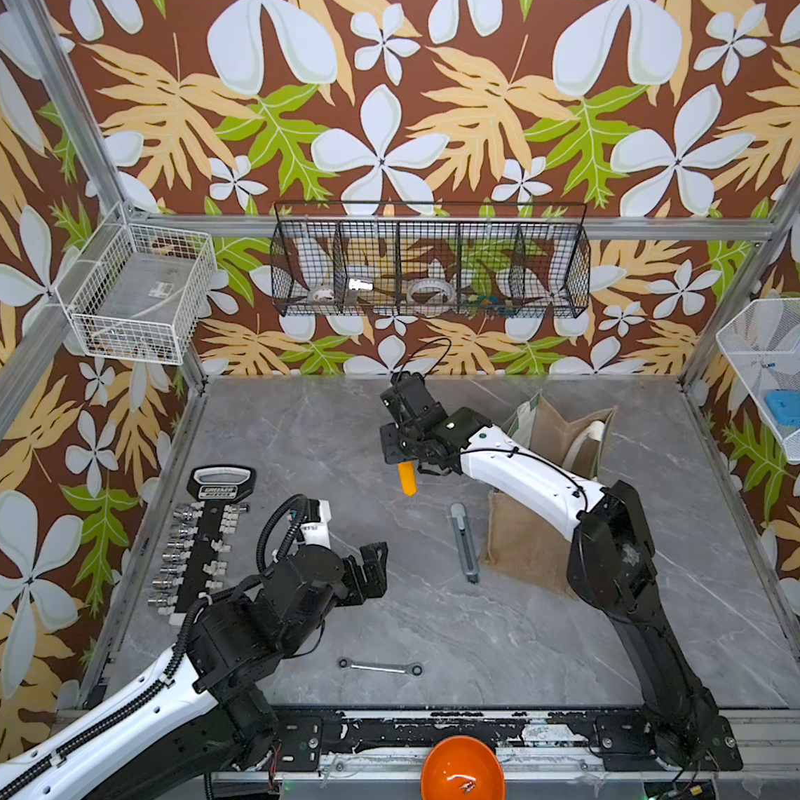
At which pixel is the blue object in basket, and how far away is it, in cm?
(788, 407), 82.4 cm
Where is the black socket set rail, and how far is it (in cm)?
(191, 557), 93.3 cm
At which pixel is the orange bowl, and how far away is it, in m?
(462, 780), 0.720 m
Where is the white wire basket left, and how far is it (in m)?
(135, 292), 0.861 m
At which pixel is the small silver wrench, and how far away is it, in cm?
(413, 669), 82.1 cm
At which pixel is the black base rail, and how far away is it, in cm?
(348, 738), 76.2 cm
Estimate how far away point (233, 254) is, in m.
1.006
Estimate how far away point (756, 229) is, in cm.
95.2
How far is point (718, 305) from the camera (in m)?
1.106
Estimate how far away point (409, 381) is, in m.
0.723
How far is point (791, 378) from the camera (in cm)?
93.6
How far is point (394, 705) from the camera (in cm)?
80.3
